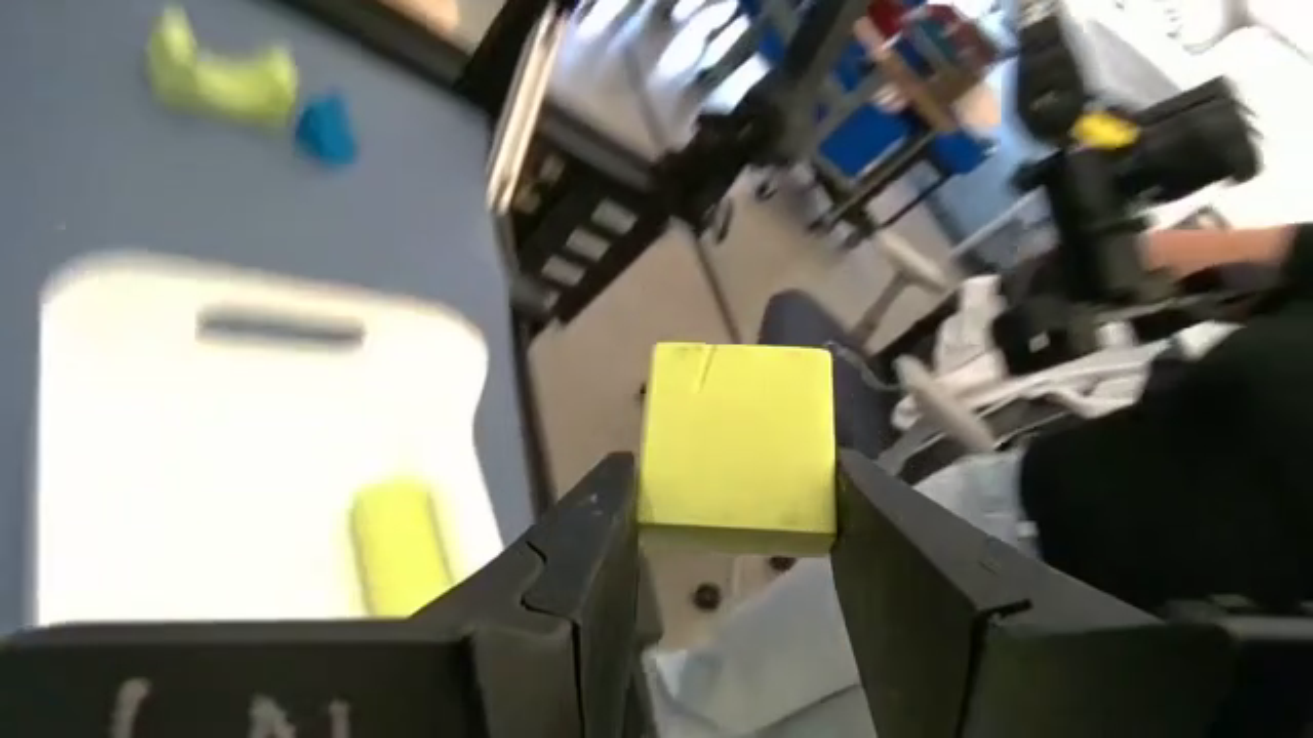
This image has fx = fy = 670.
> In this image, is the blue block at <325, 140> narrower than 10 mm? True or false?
false
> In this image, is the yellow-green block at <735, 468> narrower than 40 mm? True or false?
true
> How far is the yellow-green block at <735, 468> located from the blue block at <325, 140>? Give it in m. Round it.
0.38 m
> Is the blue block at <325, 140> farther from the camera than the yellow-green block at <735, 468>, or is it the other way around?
the blue block
